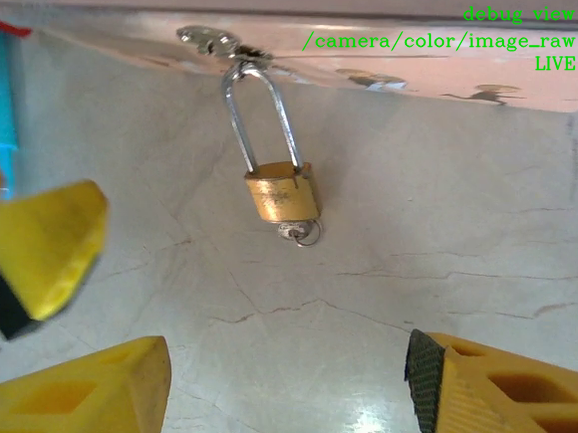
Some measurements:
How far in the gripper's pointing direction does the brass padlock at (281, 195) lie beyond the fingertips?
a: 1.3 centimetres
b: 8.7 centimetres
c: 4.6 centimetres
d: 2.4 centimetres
b: 8.7 centimetres
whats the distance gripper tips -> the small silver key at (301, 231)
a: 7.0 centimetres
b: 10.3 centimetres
b: 10.3 centimetres
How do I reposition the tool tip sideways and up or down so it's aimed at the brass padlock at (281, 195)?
0.3 centimetres to the left, 0.3 centimetres up.
